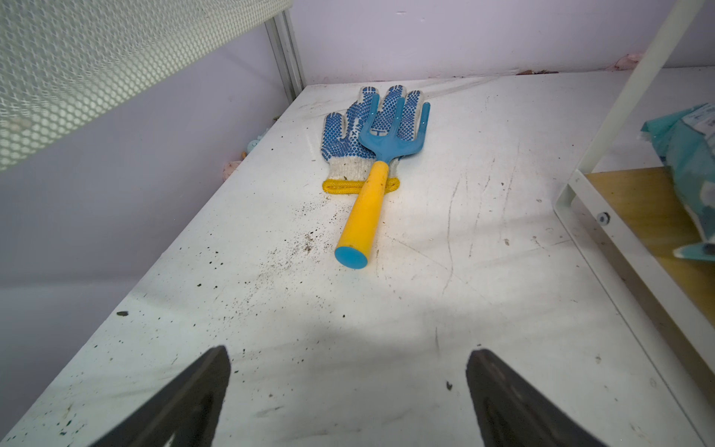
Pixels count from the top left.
Question: Looking at this photo, what's the depth of the spot at 197,54? No need to be exact.
Answer: ~15 cm

Question: Estimate how far from the lens the hand fork near 367,201 is. No need to be exact.
Answer: ~21 cm

Question: which one closer to camera, the blue-dotted glove near 349,131 or the spot at 283,384?
Answer: the spot at 283,384

